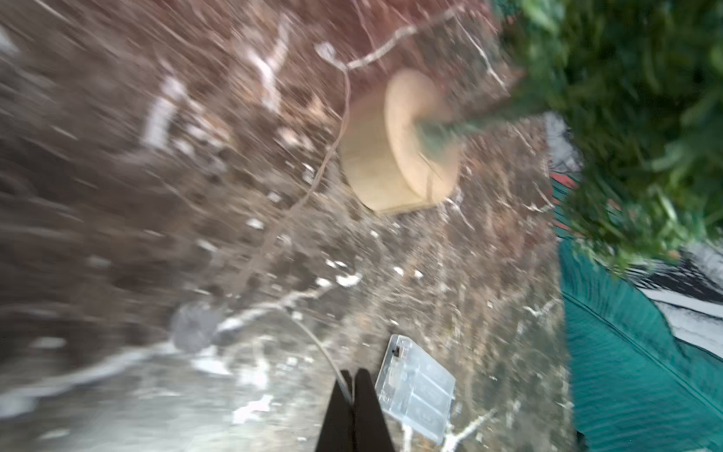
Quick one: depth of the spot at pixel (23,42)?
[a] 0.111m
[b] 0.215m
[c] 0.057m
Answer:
a
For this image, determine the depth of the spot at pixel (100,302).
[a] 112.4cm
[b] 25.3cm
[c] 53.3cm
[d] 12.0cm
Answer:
d
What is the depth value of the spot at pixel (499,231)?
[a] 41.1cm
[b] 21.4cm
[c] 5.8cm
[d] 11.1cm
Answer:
a
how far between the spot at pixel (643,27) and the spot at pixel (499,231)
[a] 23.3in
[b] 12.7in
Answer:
b
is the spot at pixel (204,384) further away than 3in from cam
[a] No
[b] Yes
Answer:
b
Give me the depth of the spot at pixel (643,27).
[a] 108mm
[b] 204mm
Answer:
a
